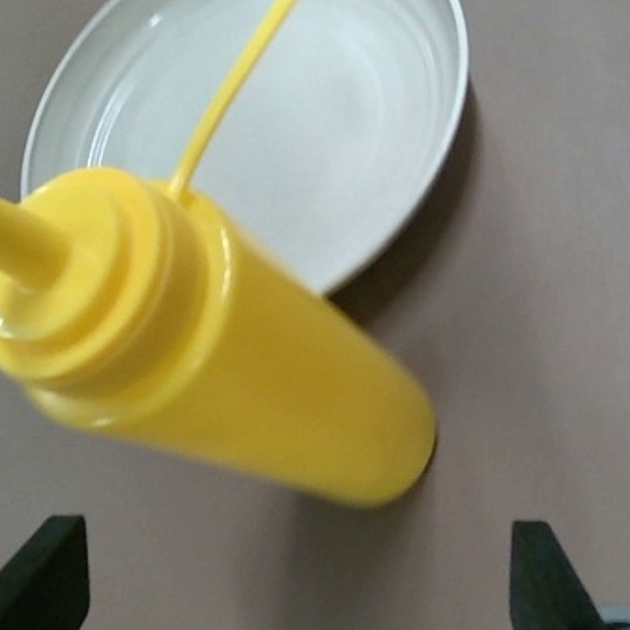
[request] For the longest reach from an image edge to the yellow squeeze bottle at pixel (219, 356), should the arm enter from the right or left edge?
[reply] right
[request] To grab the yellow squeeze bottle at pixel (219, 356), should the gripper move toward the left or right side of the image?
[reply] left
